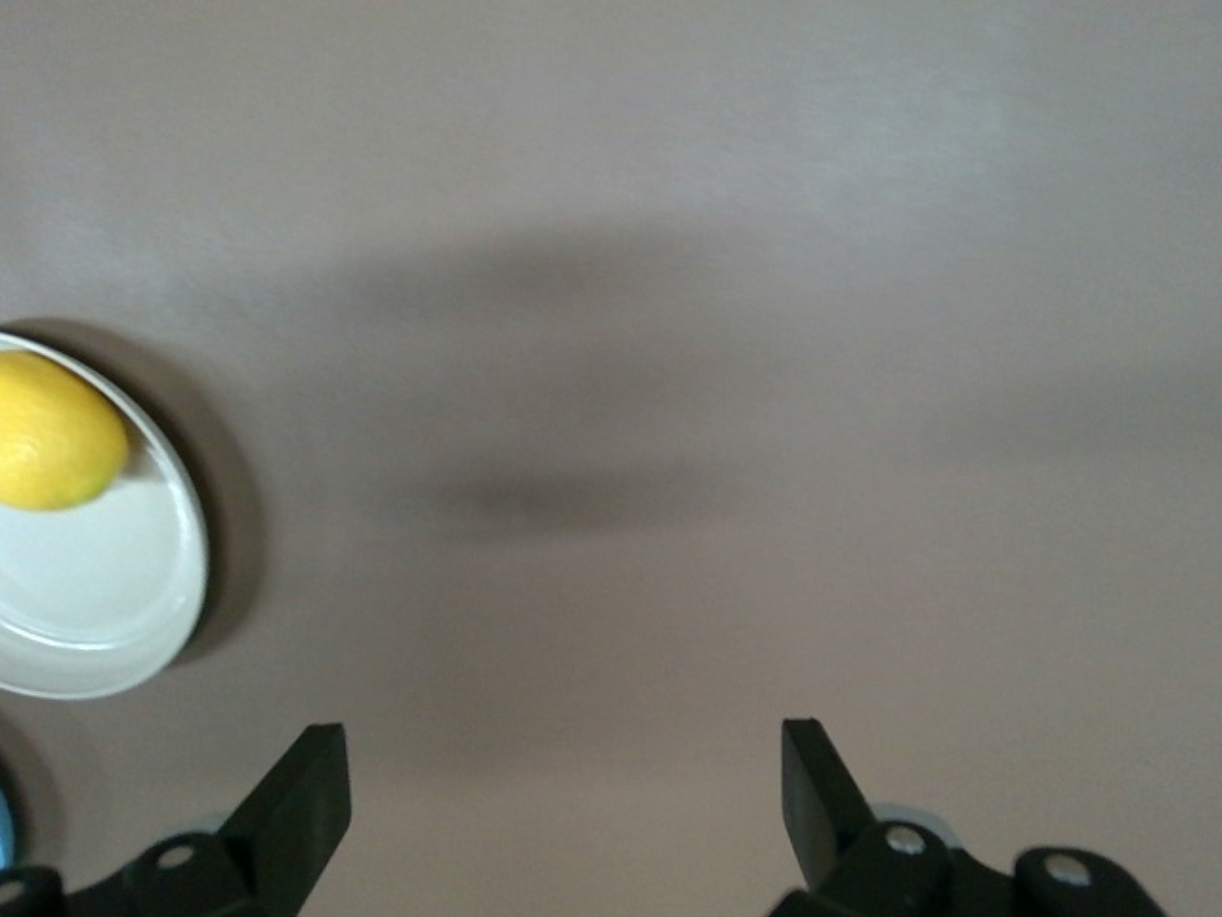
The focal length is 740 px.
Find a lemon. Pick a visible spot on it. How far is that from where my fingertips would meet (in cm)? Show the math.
Where the fingertips would meet: at (567, 730), depth ~ 16.4 cm
Lemon: at (62, 430), depth ~ 31.9 cm
Forward = object depth - fingertip depth = 31.9 - 16.4 = 15.5 cm
Right of the fingertips ~ -23.0 cm
Down from the fingertips ~ -7.3 cm
Straight-line distance = sqrt(forward**2 + right**2 + down**2) = sqrt(15.5**2 + (-23.0)**2 + (-7.3)**2) = 28.7 cm
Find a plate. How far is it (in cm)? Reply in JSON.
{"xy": [104, 577], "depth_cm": 38.0}
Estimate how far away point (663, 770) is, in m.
0.39
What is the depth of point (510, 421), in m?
0.34
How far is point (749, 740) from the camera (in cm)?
37.9
